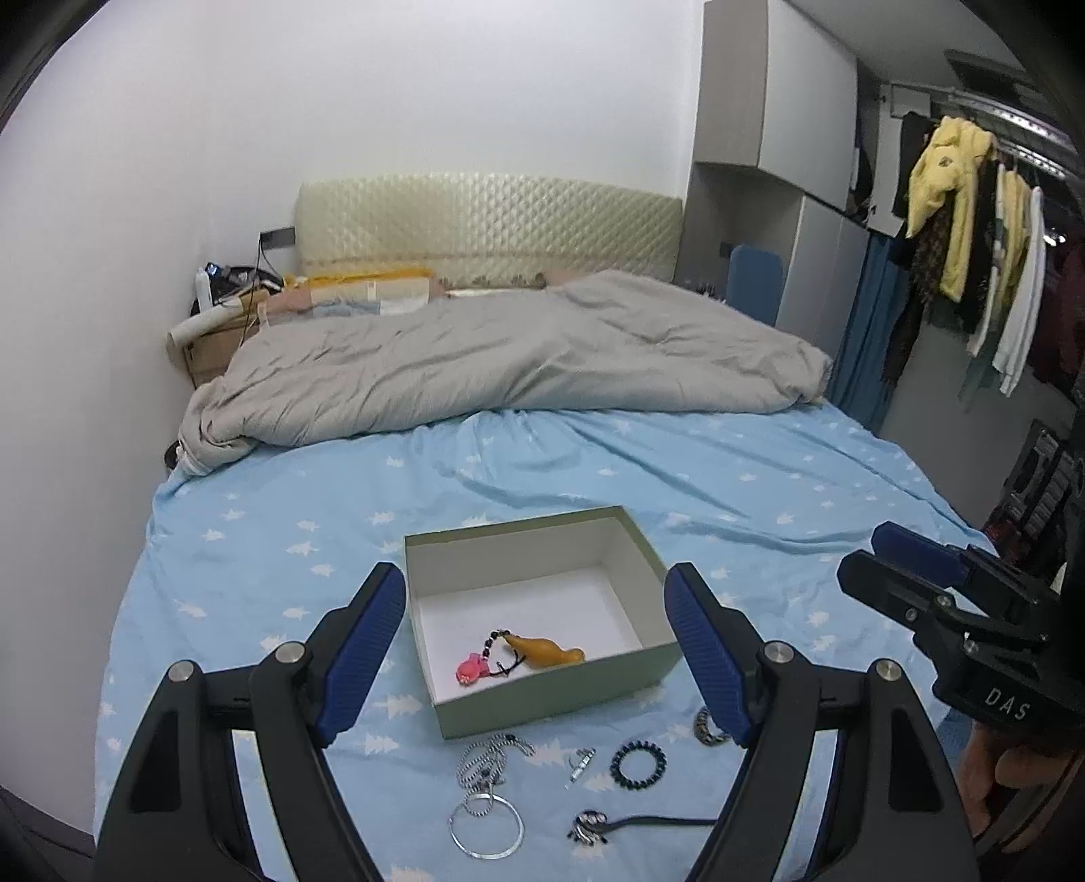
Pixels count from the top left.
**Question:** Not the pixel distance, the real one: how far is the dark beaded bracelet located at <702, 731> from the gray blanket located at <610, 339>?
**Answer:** Approximately 0.976 m

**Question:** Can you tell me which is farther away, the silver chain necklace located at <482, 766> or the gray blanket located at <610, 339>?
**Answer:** The gray blanket

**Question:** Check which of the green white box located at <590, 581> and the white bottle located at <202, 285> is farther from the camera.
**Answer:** The white bottle

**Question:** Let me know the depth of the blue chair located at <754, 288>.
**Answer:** Approximately 1.610 m

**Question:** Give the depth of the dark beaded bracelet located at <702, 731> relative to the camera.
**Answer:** Approximately 0.331 m

